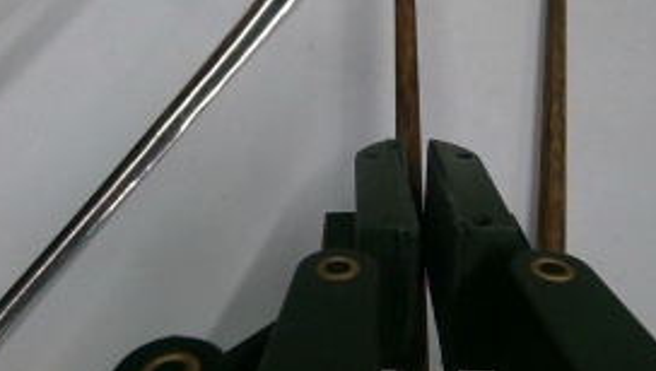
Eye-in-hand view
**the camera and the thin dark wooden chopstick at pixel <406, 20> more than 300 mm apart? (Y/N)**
N

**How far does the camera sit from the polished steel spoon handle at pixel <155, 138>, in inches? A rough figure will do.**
6

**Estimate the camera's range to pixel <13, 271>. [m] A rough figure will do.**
0.13

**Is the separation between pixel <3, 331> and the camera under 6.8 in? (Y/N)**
Y

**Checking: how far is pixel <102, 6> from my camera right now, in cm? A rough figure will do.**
16

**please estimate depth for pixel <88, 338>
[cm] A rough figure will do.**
12

